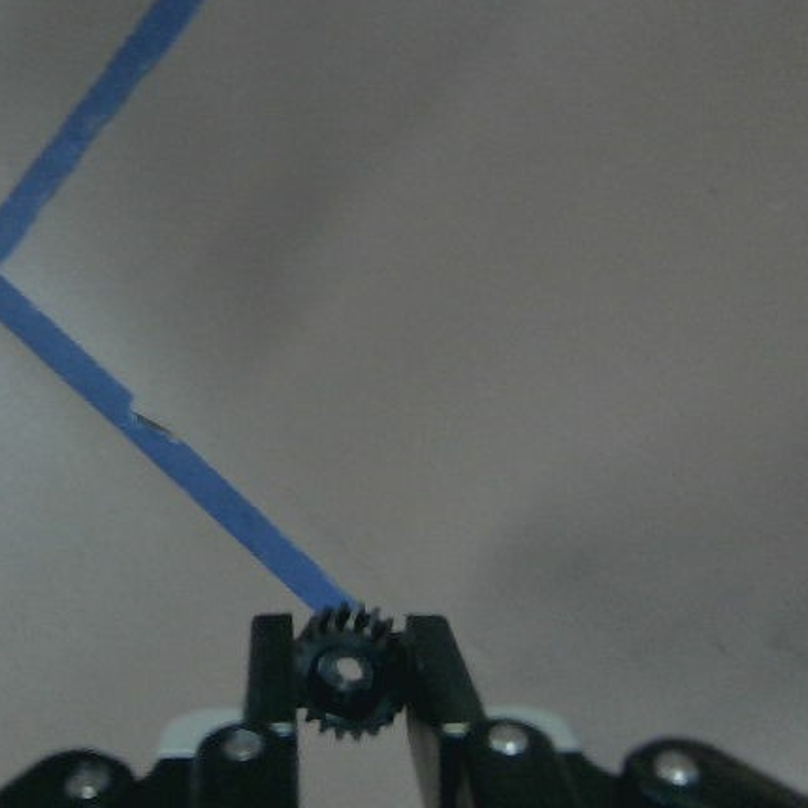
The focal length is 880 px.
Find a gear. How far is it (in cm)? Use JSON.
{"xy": [349, 656], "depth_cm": 14.5}
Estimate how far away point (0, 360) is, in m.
0.236
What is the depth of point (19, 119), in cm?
22.7
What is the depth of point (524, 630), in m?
0.218
